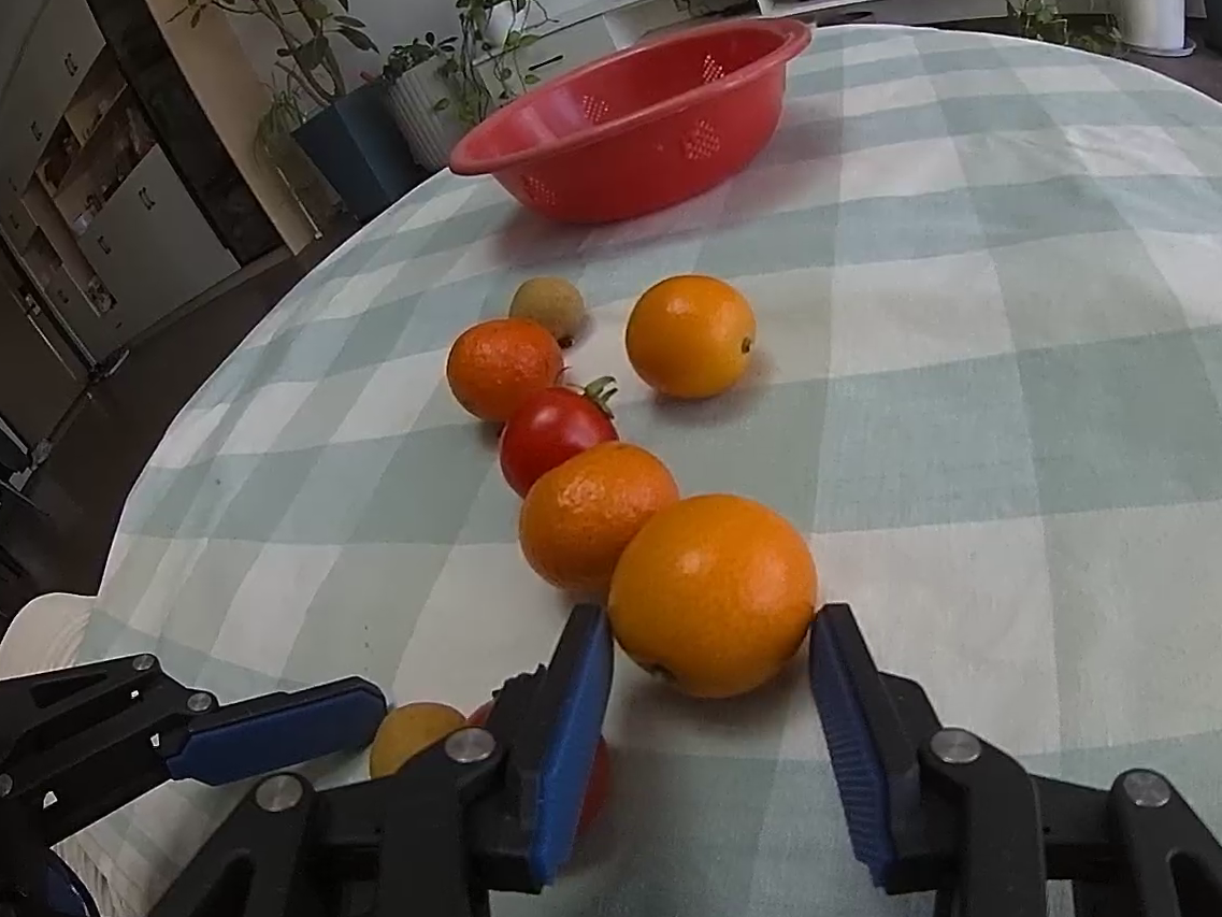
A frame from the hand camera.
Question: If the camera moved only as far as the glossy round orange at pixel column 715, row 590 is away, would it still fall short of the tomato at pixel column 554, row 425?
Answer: Yes.

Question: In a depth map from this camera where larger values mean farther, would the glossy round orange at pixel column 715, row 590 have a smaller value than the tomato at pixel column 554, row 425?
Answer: Yes.

